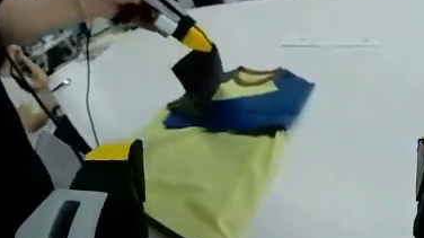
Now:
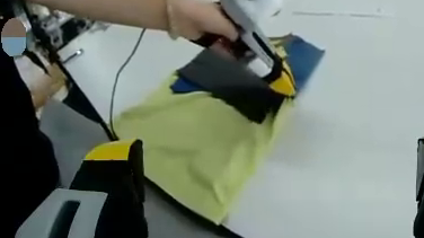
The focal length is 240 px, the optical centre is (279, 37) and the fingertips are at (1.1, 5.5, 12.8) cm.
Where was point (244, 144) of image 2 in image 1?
[243, 177]
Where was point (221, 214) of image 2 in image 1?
out of view
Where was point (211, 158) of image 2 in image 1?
[211, 192]
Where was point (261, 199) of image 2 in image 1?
[264, 230]
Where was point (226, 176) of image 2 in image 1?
[228, 210]
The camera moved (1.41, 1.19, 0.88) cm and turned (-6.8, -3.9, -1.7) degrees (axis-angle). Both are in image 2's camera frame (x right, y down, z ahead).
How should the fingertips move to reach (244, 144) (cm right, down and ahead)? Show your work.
Same point in image 1: (243, 177)
Lens distortion: too large to triangulate
Depth by eye ≈ 32.3 cm
Right of the camera ≈ -5.2 cm
Down from the camera ≈ 15.7 cm
Offset = (right, down, depth) - fingertips = (-5.2, 15.7, 32.3) - (1.1, 5.5, 12.8) = (-6.3, 10.2, 19.5) cm
Between the fingers? no
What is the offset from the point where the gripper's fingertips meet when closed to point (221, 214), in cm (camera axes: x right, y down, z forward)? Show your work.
Same point in image 1: out of view, so can't triangulate
Depth by eye ≈ 22.0 cm
Right of the camera ≈ -6.8 cm
Down from the camera ≈ 20.8 cm
Offset = (right, down, depth) - fingertips = (-6.8, 20.8, 22.0) - (1.1, 5.5, 12.8) = (-7.9, 15.3, 9.2) cm
Between the fingers? no
